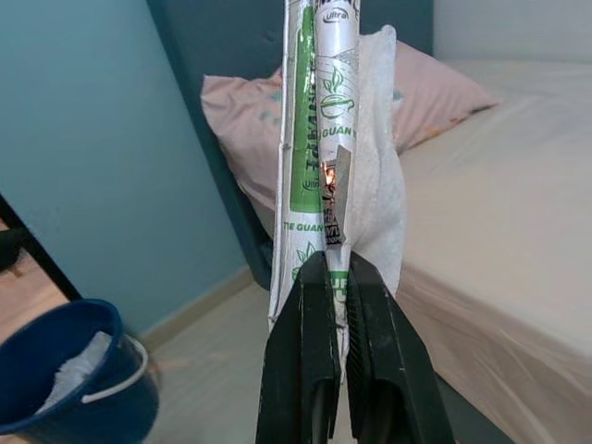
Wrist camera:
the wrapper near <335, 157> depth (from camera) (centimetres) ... 10.0
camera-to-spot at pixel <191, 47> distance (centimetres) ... 81.0
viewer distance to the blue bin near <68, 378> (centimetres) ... 90.4
